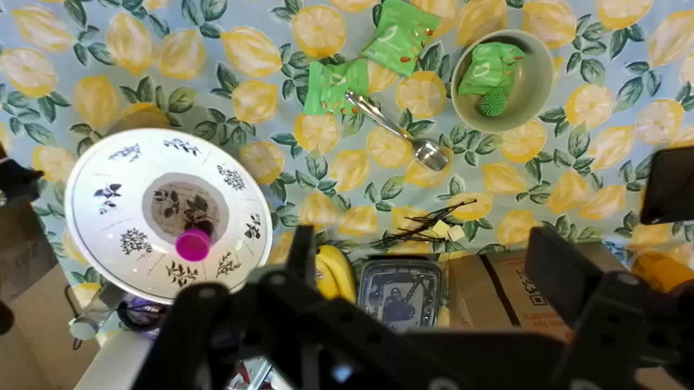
What is the depth value of the small bowl at (531,92)? Report lengths in centimeters. Round it. Number only. -> 60
Need depth of the lidded container at (401,294) from the camera. Report lengths in centimeters. Round it. Number only. -> 73
Find the depth of the lemon tablecloth at (591,163). Report lengths in centimeters. Round it. Number only. -> 69
Estimate how far from the lens the pink cup at (193,245) is. Report lengths in centimeters. Round it. Number only. -> 69
If you measured straight from the green packet at (337,83) to the point at (241,217) with a ruler, what would you get? Report lengths in centimeters. Round it. Number only. -> 28
Give me the depth of the paper bag at (471,293). Report lengths in centimeters. Round it. Number only. -> 68
How far off is the spoon at (393,127) from whoever took this picture? Report lengths in centimeters. Round it. Number only. -> 65
How far is the spiky ball at (493,103) from me, looking through this camera? Report lengths in centimeters. Round it. Number only. -> 60
